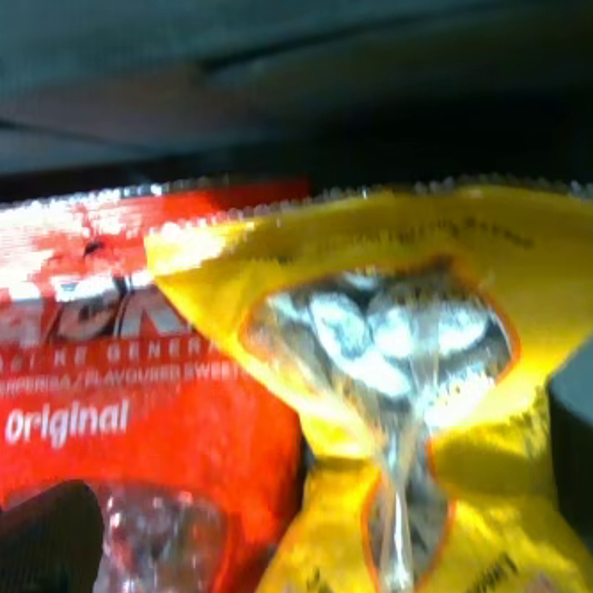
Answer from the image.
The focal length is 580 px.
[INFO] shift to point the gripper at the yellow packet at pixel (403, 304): right: 0.5cm, then up: 2.5cm
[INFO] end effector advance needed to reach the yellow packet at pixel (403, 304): 3.5cm
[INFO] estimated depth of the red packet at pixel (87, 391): 13.7cm
